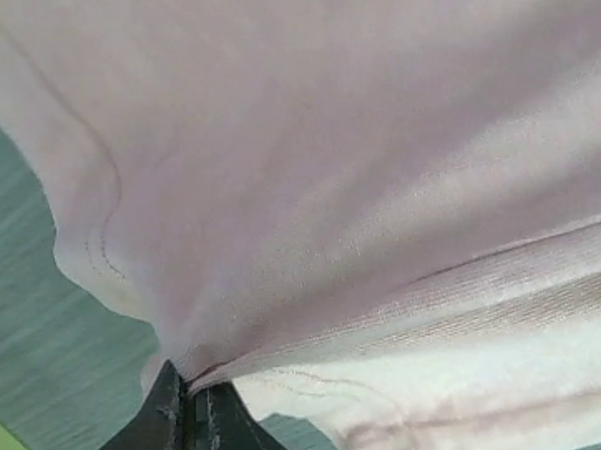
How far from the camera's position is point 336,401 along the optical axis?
0.21 meters

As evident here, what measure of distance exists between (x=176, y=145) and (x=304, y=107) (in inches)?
1.43

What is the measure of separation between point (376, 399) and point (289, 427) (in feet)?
0.16

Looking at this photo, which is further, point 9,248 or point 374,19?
point 9,248

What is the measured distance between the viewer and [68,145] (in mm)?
188

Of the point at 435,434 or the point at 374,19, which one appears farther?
the point at 435,434

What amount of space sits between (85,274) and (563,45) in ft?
0.48

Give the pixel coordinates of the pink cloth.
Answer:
(377, 138)

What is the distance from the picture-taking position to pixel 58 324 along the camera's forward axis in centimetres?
23.2

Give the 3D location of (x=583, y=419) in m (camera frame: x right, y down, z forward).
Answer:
(0.090, 0.063, 0.216)

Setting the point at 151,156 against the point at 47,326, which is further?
the point at 47,326

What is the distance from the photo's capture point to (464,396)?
21.1cm

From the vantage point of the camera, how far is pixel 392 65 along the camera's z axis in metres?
0.16

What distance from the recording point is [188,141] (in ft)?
0.57

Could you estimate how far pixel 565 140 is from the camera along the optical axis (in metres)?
0.16

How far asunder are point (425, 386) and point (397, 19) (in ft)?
0.36

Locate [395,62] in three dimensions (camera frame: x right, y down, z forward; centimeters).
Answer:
(2.1, -3.7, 15.8)

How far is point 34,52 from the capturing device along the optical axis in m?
0.17
